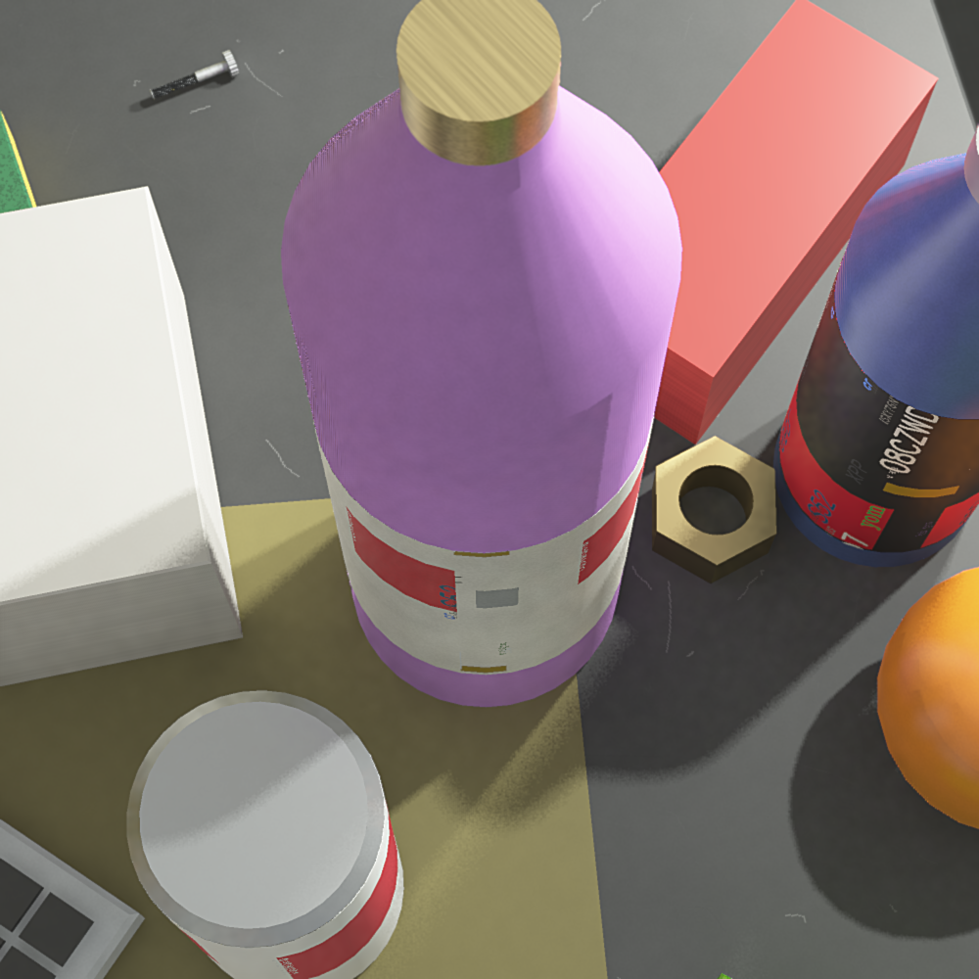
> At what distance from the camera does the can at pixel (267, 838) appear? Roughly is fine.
50 cm
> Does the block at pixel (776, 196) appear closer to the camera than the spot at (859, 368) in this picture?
no
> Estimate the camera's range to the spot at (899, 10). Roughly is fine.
73 cm
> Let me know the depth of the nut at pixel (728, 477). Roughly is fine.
65 cm
